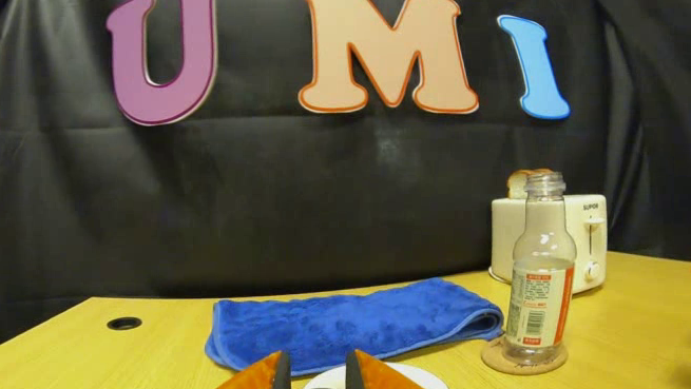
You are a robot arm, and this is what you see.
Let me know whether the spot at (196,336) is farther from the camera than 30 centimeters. Yes
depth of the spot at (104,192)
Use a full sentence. Seen from the camera, the spot at (104,192) lies at a depth of 47.6 centimeters.
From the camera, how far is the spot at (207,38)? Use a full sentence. The spot at (207,38) is at a depth of 44.4 centimeters.
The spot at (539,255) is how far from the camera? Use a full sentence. The camera sees the spot at (539,255) at a depth of 24.4 centimeters.
